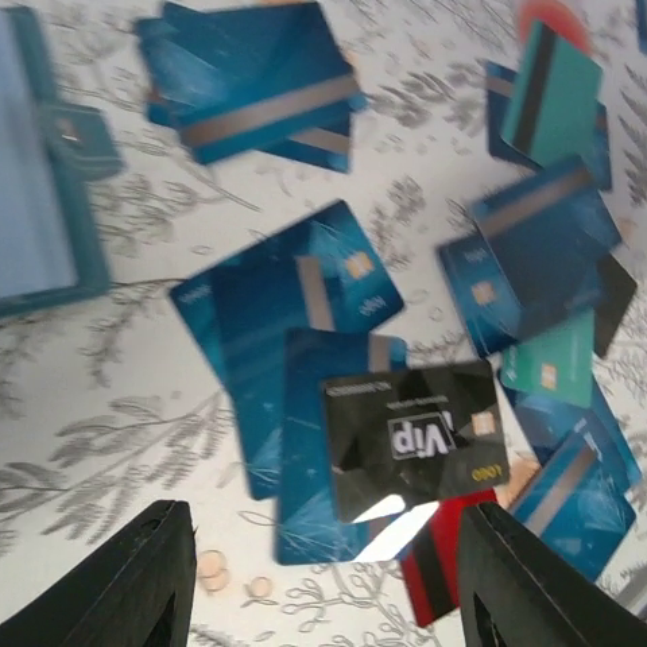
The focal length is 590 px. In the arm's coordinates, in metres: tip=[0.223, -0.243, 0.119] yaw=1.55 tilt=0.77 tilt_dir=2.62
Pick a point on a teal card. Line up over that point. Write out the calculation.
Teal card: at (547, 364)
Spot straight below the gripper: (186, 493)
Offset right in the picture: about 0.166 m
Offset up in the picture: about 0.052 m
Picture right, in the arm's axes = (cos(yaw), sin(yaw)) = (cos(1.55), sin(1.55)) = (0.021, 1.000)
Picture up, in the arm's axes = (-sin(yaw), cos(yaw)) = (-1.000, 0.021)
Move = offset right * picture right + offset up * picture up = 0.166 * (0.021, 1.000) + 0.052 * (-1.000, 0.021) = (-0.049, 0.167) m
Goal = tip + move = (0.223, -0.243) + (-0.049, 0.167) = (0.174, -0.076) m
Length of the move = sqrt((-0.049)^2 + 0.167^2) = 0.174 m
Already lined up (within 0.02 m)? 0.174 >= 0.02, so no
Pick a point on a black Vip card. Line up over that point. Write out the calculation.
Black Vip card: at (417, 441)
Spot straight below the gripper: (186, 493)
Offset right in the picture: about 0.092 m
Offset up in the picture: about 0.017 m
Picture right, in the arm's axes = (cos(yaw), sin(yaw)) = (cos(1.55), sin(1.55)) = (0.021, 1.000)
Picture up, in the arm's axes = (-sin(yaw), cos(yaw)) = (-1.000, 0.021)
Move = offset right * picture right + offset up * picture up = 0.092 * (0.021, 1.000) + 0.017 * (-1.000, 0.021) = (-0.015, 0.092) m
Goal = tip + move = (0.223, -0.243) + (-0.015, 0.092) = (0.208, -0.151) m
Length of the move = sqrt((-0.015)^2 + 0.092^2) = 0.093 m
Already lined up (within 0.02 m)? 0.093 >= 0.02, so no
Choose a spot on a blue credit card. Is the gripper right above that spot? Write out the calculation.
Blue credit card: at (325, 236)
Spot straight below the gripper: (186, 493)
Offset right in the picture: about 0.052 m
Offset up in the picture: about 0.099 m
Picture right, in the arm's axes = (cos(yaw), sin(yaw)) = (cos(1.55), sin(1.55)) = (0.021, 1.000)
Picture up, in the arm's axes = (-sin(yaw), cos(yaw)) = (-1.000, 0.021)
Move = offset right * picture right + offset up * picture up = 0.052 * (0.021, 1.000) + 0.099 * (-1.000, 0.021) = (-0.098, 0.054) m
Goal = tip + move = (0.223, -0.243) + (-0.098, 0.054) = (0.125, -0.189) m
Length of the move = sqrt((-0.098)^2 + 0.054^2) = 0.112 m
Lined up (within 0.02 m)? 0.112 >= 0.02, so no
